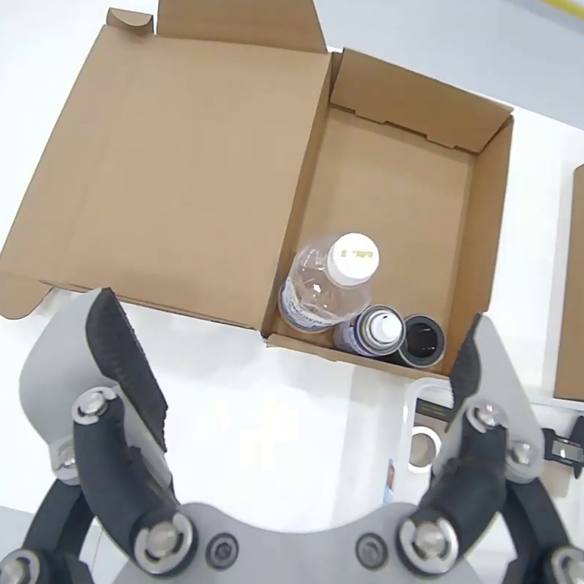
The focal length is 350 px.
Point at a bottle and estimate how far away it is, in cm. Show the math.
Pixel: (306, 301)
Edge pixels: (288, 273), (371, 291)
Size in pixels = √((371 - 288)² + (291 - 273)²) = 85 px
True size ≈ 6.7 cm
Depth = focal length · true size / size in pixels = 350 · 6.7 / 85 = 27.6 cm
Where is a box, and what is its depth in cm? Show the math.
Pixel: (211, 142)
Edge pixels: (49, 139), (502, 205)
Size in pixels = √((502 - 49)² + (205 - 139)²) = 458 px
True size ≈ 49.5 cm
Depth = focal length · true size / size in pixels = 350 · 49.5 / 458 = 37.8 cm
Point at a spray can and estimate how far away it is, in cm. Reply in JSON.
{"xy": [378, 331], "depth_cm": 29.9}
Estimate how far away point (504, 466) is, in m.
0.077
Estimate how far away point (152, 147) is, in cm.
35.7
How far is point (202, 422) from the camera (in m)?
0.361
